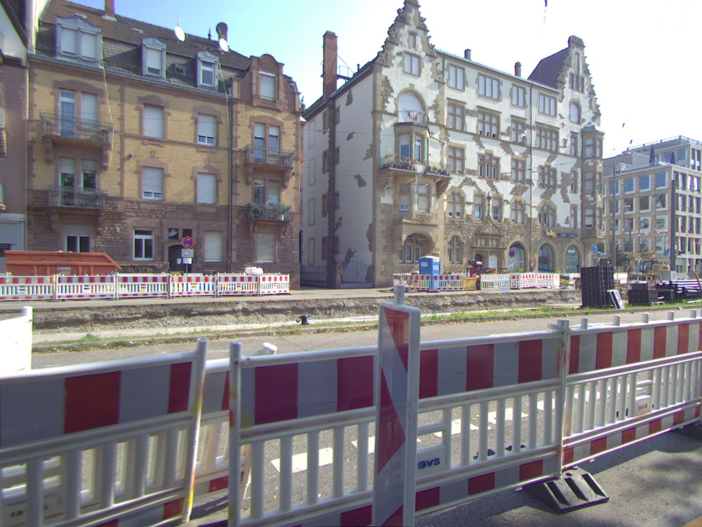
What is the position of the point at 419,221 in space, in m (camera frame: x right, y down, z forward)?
(5.25, -3.08, 32.84)

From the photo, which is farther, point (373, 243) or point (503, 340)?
point (373, 243)

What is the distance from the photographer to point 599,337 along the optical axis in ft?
10.2

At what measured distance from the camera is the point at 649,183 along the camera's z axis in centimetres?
7751

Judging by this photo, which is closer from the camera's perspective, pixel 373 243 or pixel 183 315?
pixel 183 315

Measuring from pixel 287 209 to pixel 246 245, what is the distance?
3630 mm

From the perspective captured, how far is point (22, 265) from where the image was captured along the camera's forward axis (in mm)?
18838

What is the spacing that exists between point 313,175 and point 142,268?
19.4 metres

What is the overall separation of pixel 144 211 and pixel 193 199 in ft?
9.00

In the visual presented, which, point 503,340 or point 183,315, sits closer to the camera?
point 503,340

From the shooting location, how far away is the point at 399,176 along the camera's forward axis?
32.7 m

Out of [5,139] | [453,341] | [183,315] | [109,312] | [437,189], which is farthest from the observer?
[437,189]

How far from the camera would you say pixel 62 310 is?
1337 centimetres

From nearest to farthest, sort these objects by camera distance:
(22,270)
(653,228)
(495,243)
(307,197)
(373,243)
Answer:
(22,270), (373,243), (495,243), (307,197), (653,228)

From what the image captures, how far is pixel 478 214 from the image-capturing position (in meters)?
38.1

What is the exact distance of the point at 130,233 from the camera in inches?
977

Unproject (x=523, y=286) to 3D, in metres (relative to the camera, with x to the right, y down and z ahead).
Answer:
(11.47, 1.47, 28.35)

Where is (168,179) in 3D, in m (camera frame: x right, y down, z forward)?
(-10.64, -4.73, 25.69)

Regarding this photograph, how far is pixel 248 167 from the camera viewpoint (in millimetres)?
27022

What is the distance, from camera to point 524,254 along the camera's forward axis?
40717 mm

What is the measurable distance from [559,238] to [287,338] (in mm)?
41921

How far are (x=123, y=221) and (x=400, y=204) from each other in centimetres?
1883

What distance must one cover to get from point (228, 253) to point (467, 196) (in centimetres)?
2089
